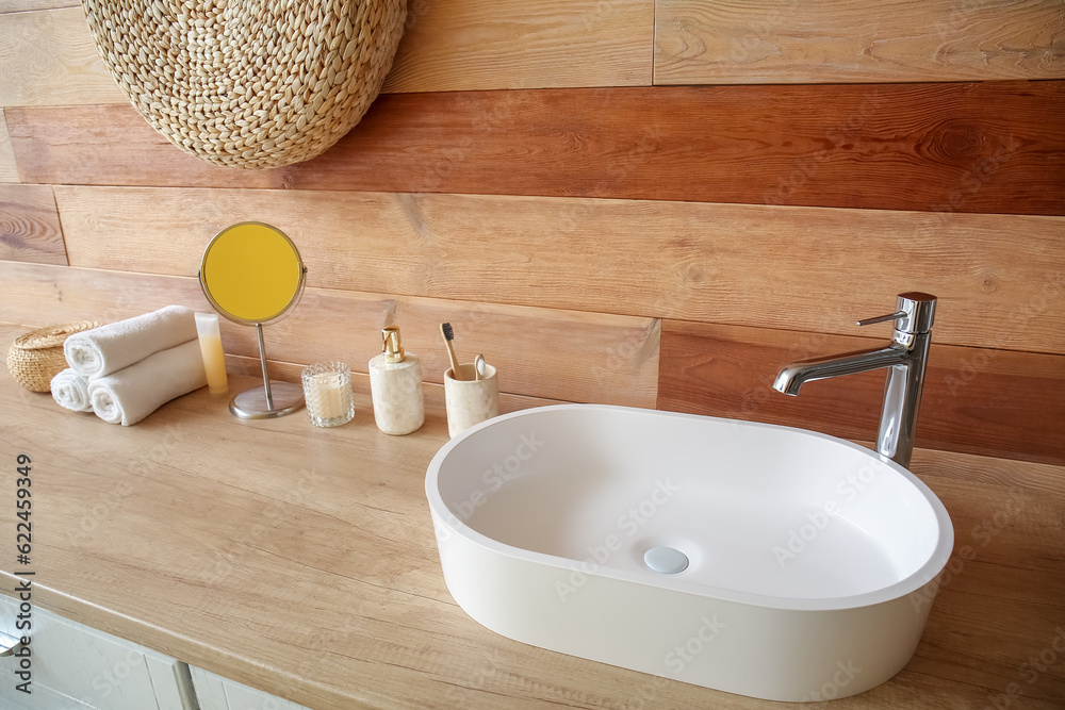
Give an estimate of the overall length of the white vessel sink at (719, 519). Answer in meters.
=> 0.59
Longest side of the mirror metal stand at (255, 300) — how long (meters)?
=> 0.30
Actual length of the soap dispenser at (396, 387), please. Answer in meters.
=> 0.15
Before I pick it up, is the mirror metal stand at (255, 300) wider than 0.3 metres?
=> No
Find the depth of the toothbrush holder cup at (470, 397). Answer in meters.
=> 1.28
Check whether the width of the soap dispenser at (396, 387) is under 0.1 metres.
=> Yes
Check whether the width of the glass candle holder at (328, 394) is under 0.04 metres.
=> No
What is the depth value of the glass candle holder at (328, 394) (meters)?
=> 1.40
